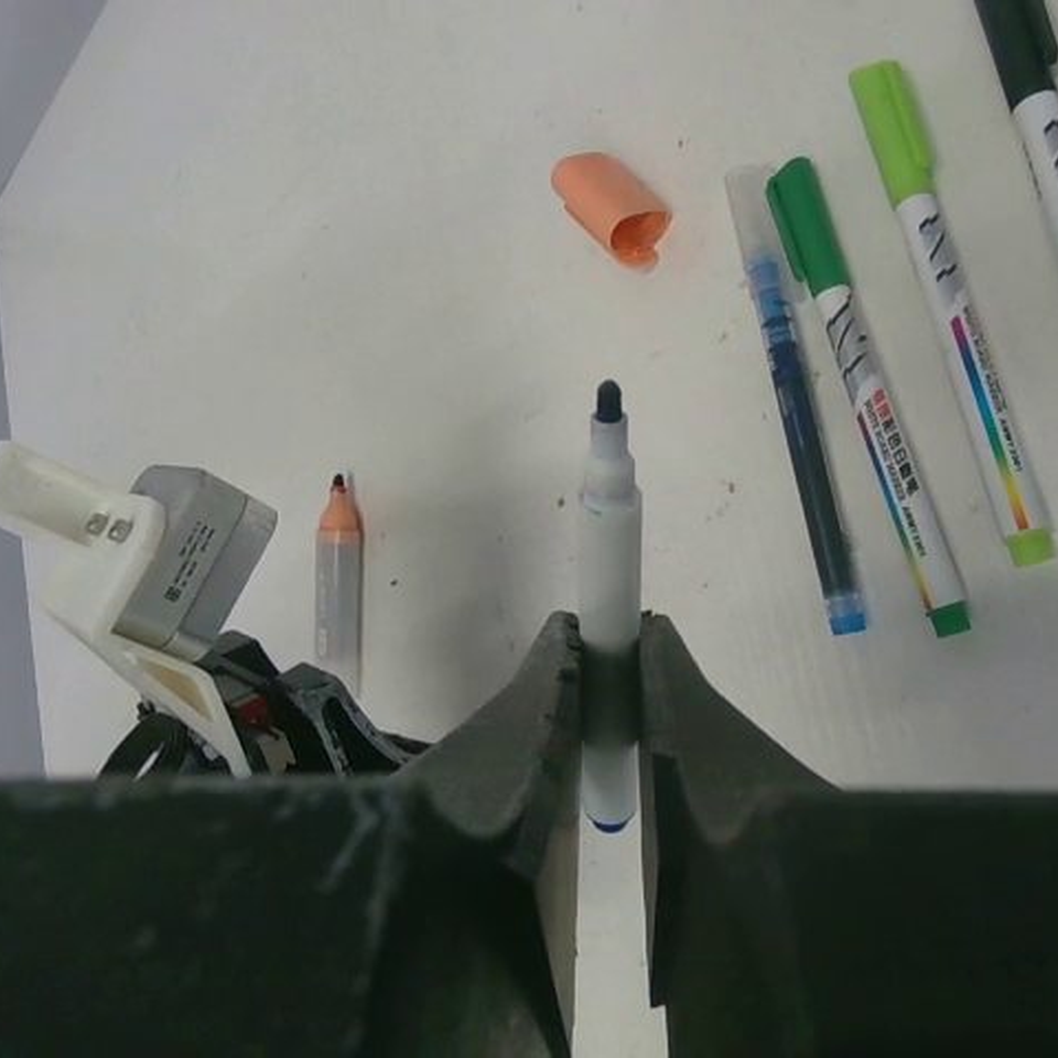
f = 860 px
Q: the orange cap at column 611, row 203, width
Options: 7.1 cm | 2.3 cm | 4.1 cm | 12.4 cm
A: 2.3 cm
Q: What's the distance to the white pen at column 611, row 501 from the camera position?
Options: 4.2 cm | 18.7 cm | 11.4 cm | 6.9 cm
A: 11.4 cm
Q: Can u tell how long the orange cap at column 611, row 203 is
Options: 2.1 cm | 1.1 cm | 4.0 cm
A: 4.0 cm
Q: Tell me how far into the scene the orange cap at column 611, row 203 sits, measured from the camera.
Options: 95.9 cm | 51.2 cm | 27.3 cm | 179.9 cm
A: 27.3 cm
